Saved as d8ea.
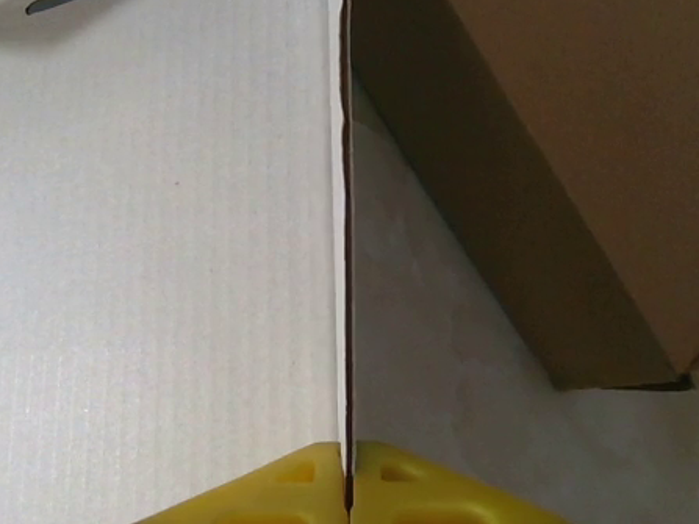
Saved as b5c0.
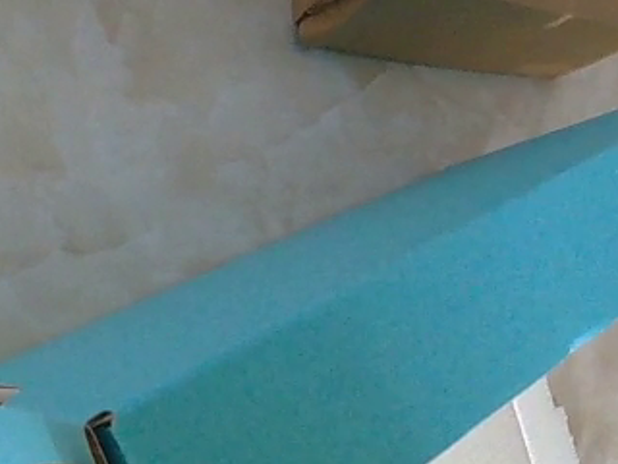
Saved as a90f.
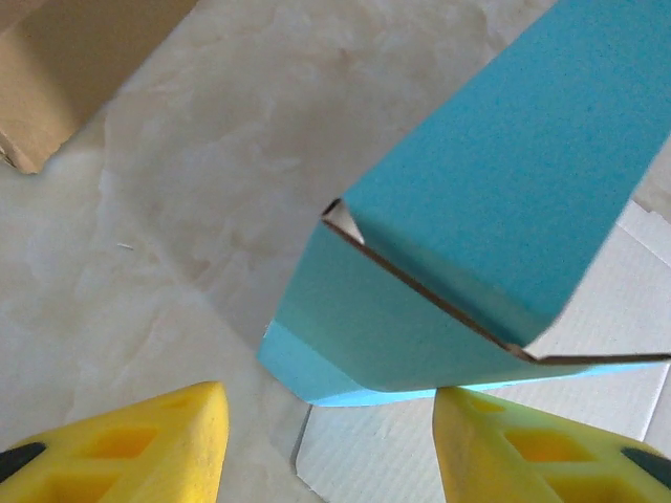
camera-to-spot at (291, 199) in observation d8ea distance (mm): 135
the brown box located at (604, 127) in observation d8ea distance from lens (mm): 171
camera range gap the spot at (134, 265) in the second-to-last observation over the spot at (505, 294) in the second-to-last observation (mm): 116
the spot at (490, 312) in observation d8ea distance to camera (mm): 208
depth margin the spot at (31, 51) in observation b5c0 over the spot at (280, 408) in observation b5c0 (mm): 123
